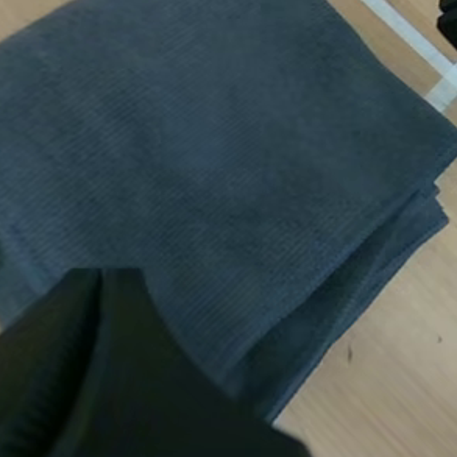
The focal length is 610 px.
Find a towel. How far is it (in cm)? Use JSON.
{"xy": [177, 114], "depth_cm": 26.4}
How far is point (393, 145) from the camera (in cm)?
28.3
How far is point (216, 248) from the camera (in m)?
0.244
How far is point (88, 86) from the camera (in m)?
0.259
